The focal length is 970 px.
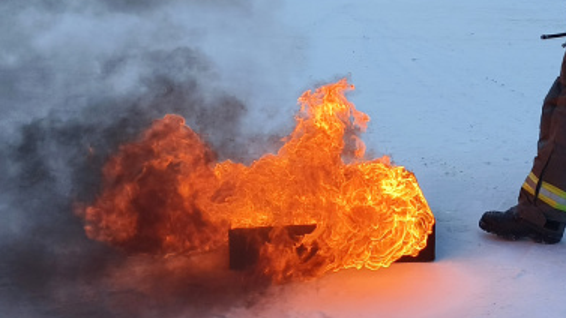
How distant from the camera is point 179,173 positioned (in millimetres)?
4121

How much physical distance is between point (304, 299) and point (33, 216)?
4.90 feet

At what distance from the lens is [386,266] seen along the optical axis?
3.84 meters

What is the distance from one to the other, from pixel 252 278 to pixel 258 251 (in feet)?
0.34

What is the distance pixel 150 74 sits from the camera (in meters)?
7.04

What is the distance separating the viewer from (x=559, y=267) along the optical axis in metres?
3.82

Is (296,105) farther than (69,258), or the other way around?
(296,105)

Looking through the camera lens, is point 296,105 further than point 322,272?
Yes

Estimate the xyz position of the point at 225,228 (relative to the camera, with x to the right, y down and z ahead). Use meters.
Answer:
(-0.23, 0.29, 4.06)

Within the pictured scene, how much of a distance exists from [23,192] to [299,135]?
149 centimetres

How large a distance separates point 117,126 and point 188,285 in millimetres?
1884

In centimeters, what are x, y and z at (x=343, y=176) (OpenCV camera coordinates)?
(24, 7, 391)

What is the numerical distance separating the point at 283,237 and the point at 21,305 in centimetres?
96

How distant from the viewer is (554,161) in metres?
3.91

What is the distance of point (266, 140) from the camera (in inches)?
217

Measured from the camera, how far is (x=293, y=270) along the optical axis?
12.4 feet

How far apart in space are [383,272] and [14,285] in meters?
1.39

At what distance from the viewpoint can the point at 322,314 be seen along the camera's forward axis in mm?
3452

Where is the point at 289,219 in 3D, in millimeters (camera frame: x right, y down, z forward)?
(26, 240, 3882)

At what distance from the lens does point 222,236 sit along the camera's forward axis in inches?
160
